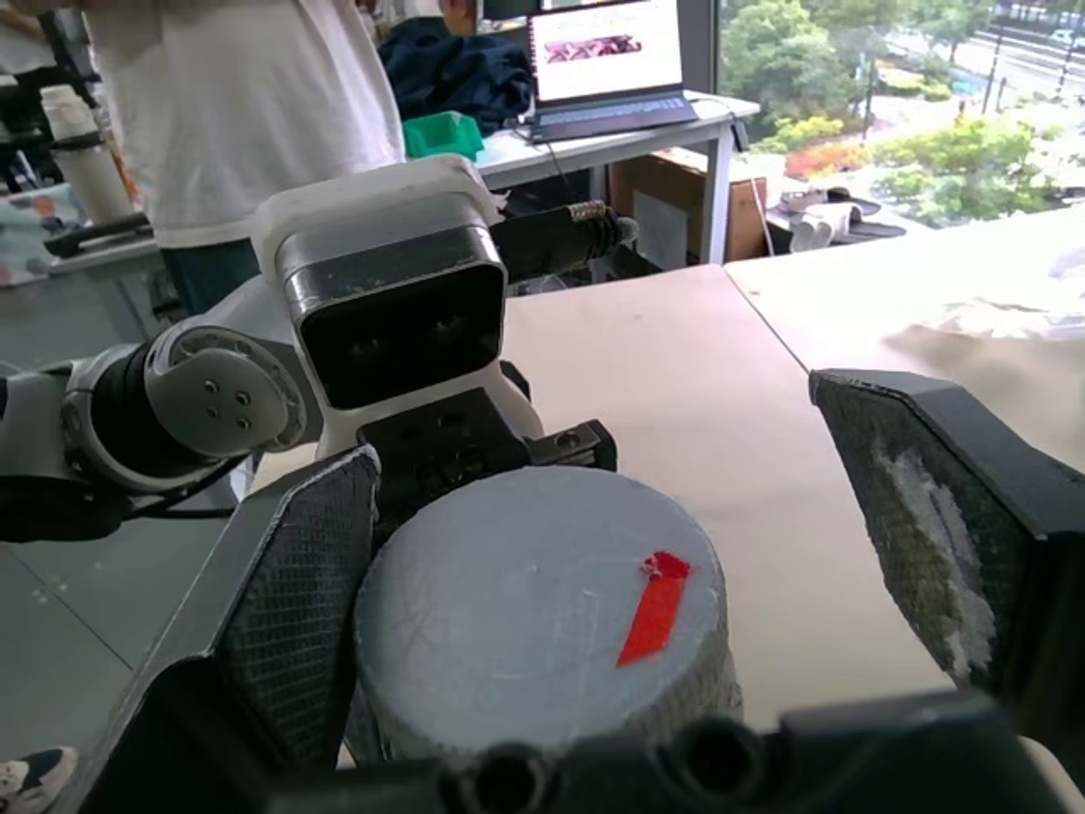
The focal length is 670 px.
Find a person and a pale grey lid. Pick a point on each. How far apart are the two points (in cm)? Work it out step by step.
Person: at (253, 85), depth ~ 91.6 cm
Pale grey lid: at (545, 618), depth ~ 8.1 cm
Gap across the image ~ 61.9 cm
Depth gap = 91.6 - 8.1 = 83.5 cm
Distance = sqrt(gap across the image**2 + depth gap**2) = sqrt(61.9**2 + 83.5**2) = 103.9 cm
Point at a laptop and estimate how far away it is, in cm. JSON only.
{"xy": [602, 51], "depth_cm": 138.7}
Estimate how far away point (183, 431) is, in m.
0.250
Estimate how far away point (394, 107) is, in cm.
101.5
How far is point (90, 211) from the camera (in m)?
1.116
